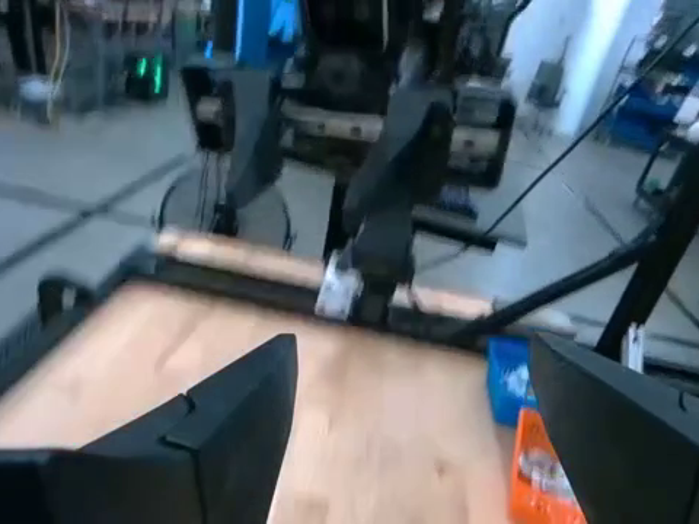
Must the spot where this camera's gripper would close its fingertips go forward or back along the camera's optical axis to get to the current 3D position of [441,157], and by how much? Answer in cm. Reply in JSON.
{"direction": "forward", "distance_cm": 13.2}

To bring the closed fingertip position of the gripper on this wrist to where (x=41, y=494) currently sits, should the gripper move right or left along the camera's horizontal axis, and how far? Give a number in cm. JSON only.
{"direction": "left", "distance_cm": 3.8}

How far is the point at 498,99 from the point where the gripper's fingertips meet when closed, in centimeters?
17.3

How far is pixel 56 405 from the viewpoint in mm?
490

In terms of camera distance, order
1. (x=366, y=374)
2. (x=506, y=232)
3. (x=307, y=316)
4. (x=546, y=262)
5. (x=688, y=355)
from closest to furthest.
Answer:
(x=366, y=374) → (x=307, y=316) → (x=506, y=232) → (x=688, y=355) → (x=546, y=262)

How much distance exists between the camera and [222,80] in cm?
25.5

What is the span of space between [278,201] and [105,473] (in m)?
2.088

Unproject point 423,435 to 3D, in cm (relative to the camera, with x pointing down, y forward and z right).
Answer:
(20.2, 54.1, 8.6)

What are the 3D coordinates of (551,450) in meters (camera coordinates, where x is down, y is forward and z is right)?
(0.210, 0.511, 0.224)

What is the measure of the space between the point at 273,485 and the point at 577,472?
57 millimetres

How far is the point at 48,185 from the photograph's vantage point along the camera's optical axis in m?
2.857

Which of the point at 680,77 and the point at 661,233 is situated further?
the point at 680,77

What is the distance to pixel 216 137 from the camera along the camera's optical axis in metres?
0.283

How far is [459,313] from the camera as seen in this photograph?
0.785m

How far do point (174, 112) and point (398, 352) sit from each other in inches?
190.37

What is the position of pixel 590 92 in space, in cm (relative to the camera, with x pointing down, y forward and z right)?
(-193.3, 525.5, 274.8)

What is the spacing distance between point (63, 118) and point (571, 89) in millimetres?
5141

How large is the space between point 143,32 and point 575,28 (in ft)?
14.808

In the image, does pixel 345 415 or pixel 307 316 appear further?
pixel 307 316

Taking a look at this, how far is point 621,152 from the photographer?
5.638 m

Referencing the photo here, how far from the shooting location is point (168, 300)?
67.9 centimetres

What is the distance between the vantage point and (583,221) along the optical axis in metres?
4.039

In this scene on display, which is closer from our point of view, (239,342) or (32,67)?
(239,342)

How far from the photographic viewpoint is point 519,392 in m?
0.607

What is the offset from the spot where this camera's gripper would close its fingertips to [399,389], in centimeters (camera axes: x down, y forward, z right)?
(14.4, 49.6, 5.1)

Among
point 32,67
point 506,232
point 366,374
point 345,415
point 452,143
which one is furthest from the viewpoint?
point 32,67

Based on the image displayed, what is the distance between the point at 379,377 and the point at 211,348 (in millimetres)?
219
